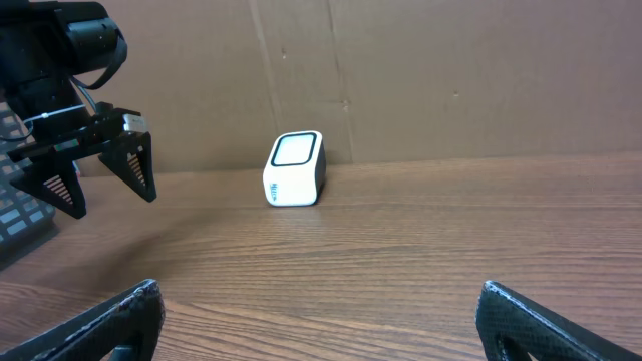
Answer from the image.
**Question:** Which way is the white barcode scanner at (295, 166) from the fingertips, left or right, and how far in centimetres? Format: JSON Count right as positive.
**Answer:** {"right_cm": -4}

**Question:** Estimate the camera's range to the white barcode scanner at (295, 166). I need it in centimetres. Format: JSON
**Answer:** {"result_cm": 52}

